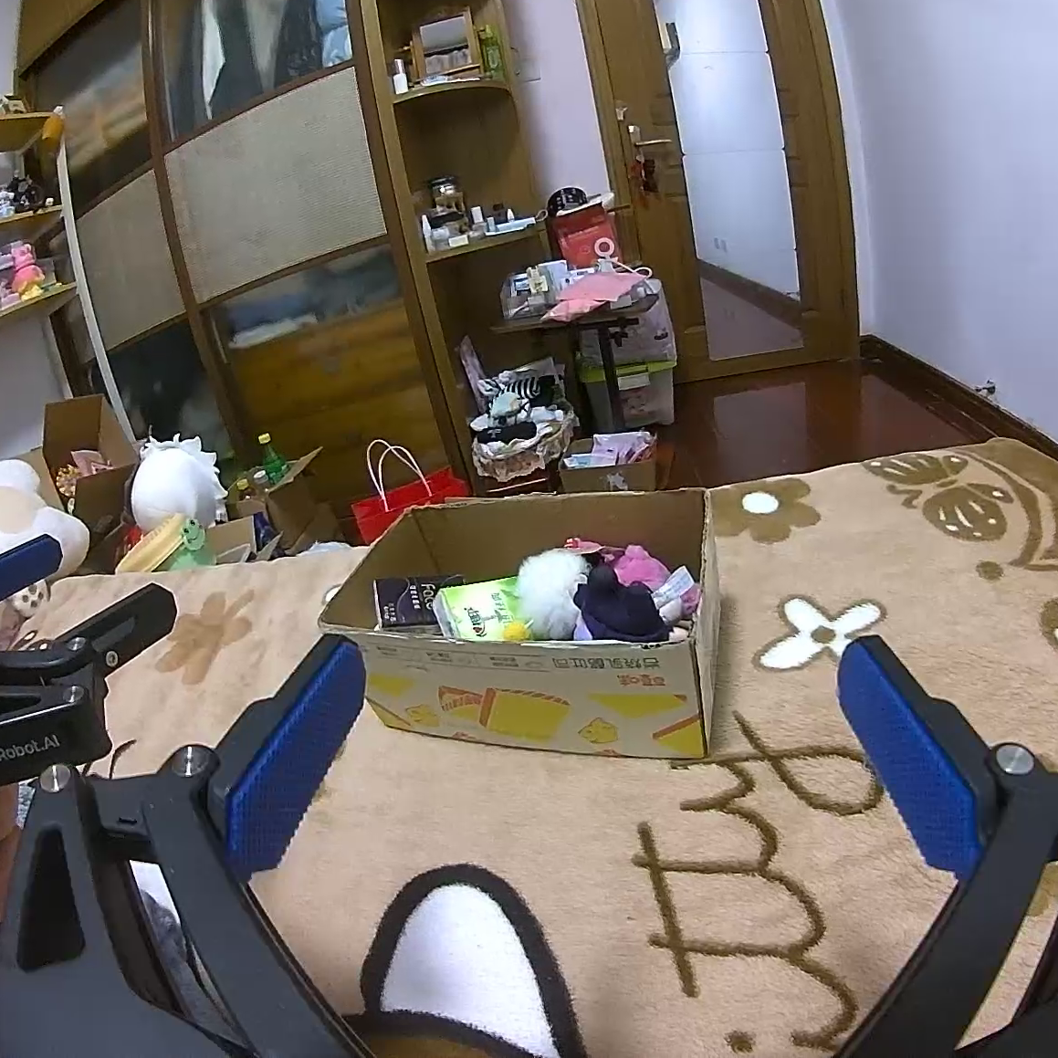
Horizontally, relative to the dark purple soft toy at (619, 607), is the dark pack at (409, 602) left or right in the picture?
(a) left (b) right
(a) left
Going from the green tissue pack at (482, 612) to the dark purple soft toy at (619, 607), what are the camera-frame left/right, up/down and forward/back distances?
(a) 8 centimeters right, 2 centimeters up and 6 centimeters back (b) 8 centimeters left, 2 centimeters up and 6 centimeters back
(a) 8 centimeters right, 2 centimeters up and 6 centimeters back
With respect to the dark purple soft toy at (619, 607), what is the relative position of the cardboard box at (532, 694) along the camera's left/right, up/down and forward/back axes?
(a) 5 centimeters right, 6 centimeters down and 4 centimeters forward (b) 5 centimeters left, 6 centimeters down and 4 centimeters forward (c) 5 centimeters left, 6 centimeters up and 4 centimeters forward (d) 5 centimeters right, 6 centimeters up and 4 centimeters forward
(b) 5 centimeters left, 6 centimeters down and 4 centimeters forward
